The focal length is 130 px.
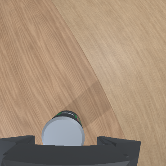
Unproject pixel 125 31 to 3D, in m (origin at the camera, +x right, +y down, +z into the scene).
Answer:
(0.386, -0.459, 1.063)

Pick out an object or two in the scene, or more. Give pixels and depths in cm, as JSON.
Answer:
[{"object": "can", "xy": [63, 130], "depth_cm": 17.7}]

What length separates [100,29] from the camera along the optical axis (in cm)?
104.5

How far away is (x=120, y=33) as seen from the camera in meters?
1.06

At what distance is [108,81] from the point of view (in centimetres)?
99.0

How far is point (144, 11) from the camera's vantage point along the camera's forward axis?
1.12m

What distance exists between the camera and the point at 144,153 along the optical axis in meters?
0.94

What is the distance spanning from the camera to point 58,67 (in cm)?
31.2

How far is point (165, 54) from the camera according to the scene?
1070mm

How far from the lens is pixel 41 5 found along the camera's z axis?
334 mm
